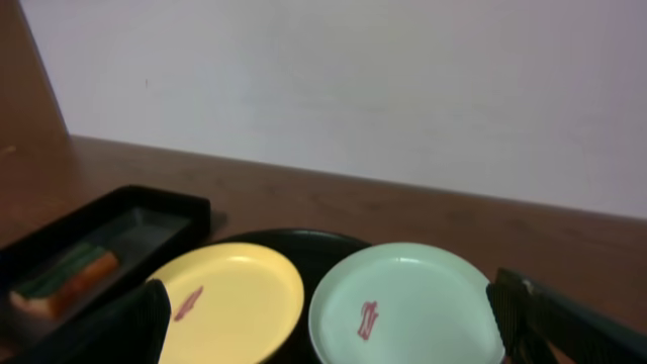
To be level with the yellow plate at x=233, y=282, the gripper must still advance 23 cm.
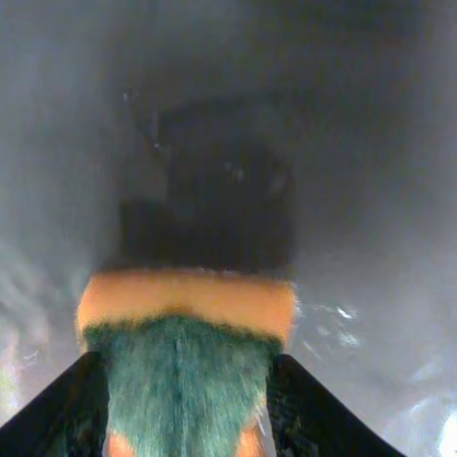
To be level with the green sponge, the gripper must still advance 1 cm.
